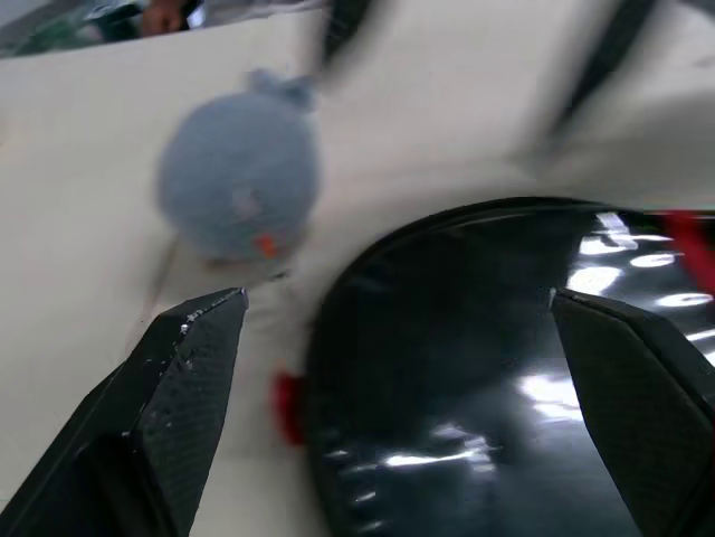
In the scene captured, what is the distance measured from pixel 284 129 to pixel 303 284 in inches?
2.98

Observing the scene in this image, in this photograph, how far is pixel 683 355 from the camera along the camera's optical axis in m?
0.065

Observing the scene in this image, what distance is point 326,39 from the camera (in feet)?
0.502

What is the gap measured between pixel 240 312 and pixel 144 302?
0.494 feet

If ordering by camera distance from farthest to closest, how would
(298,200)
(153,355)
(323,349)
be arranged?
(298,200) → (323,349) → (153,355)

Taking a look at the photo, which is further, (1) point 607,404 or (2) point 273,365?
(2) point 273,365

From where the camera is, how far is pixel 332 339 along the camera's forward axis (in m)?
0.184

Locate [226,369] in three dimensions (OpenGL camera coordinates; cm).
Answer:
(-2.6, -2.0, -8.7)

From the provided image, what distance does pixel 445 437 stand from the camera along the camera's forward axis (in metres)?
0.153

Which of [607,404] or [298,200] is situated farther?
[298,200]

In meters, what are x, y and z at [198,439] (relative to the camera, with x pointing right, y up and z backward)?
(-0.026, -0.028, -0.073)

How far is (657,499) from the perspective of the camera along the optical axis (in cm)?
6.5

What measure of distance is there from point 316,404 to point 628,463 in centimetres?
11.1

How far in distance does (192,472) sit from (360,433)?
9.3cm

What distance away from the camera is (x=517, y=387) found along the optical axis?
0.160 meters

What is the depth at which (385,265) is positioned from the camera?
0.203 metres

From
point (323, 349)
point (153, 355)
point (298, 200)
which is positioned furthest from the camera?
point (298, 200)

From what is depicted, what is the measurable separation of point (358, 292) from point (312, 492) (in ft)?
0.273

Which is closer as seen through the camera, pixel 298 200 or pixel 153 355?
pixel 153 355

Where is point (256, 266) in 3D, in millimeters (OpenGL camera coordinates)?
(-52, 2, -226)

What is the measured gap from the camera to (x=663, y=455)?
64 millimetres

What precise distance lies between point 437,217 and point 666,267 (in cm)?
10.0

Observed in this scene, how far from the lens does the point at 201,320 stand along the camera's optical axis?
0.077 metres
